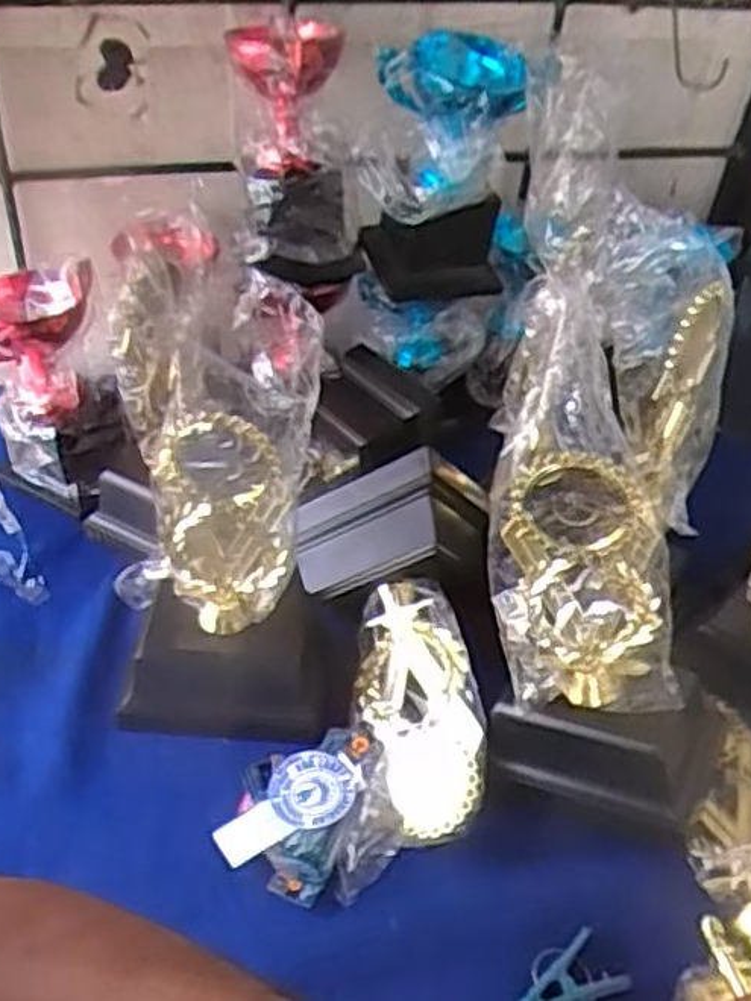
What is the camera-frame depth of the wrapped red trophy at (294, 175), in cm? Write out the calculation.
Edges: (292, 14), (315, 303)
True size parallel to the image plane ≈ 20.5 cm
Size in the image = √((315 − 292)² + (303 − 14)²) = 290 px
Focal length ≈ 940 px
Distance from the camera = focal length × true size ÷ size in the image = 940 × 20.5 ÷ 290 = 66.4 cm
